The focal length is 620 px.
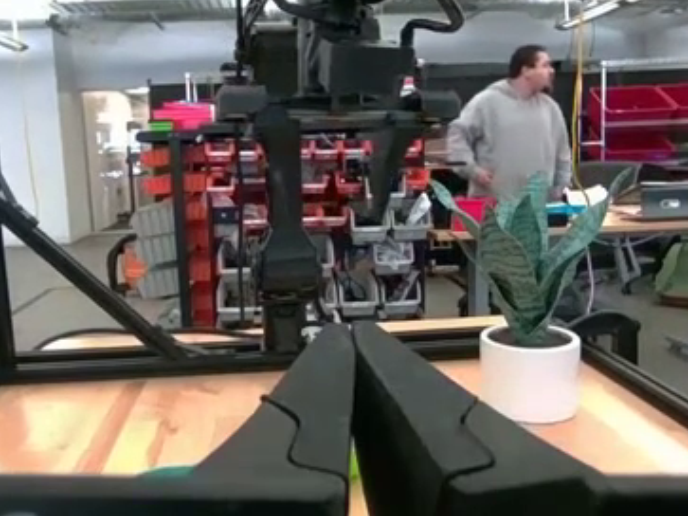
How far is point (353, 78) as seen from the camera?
16.45 inches

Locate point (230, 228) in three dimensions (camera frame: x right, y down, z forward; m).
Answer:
(-0.471, -0.122, 2.508)

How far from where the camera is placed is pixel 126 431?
0.606 m

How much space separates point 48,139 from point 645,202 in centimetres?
415.0

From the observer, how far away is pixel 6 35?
448.8cm

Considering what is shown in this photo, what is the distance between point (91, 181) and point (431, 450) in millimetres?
5183

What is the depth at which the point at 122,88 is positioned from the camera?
15.610 ft

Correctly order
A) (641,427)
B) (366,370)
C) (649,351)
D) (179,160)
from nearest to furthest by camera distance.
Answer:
(366,370) < (641,427) < (179,160) < (649,351)

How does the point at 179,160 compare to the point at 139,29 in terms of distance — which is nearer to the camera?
the point at 179,160

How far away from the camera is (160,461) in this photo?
54.6 centimetres

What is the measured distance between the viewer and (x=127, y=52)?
186.39 inches

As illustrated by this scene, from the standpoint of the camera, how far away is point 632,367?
2.352 ft

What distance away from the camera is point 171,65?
189.14 inches

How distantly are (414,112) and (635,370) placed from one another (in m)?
0.417

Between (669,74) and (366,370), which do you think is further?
(669,74)

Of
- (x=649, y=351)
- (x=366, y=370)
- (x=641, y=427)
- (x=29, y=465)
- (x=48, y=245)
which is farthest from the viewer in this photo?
(x=649, y=351)

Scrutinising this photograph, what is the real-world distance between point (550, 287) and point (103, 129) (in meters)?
4.791

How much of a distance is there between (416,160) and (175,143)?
3.203ft

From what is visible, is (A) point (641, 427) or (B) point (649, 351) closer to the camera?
(A) point (641, 427)

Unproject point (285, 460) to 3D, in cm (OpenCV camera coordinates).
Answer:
(-0.6, 2.0, 6.1)

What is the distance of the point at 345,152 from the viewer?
7.533ft

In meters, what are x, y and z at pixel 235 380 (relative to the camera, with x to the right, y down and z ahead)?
(-0.131, 0.146, 0.737)

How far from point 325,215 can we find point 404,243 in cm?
31.3
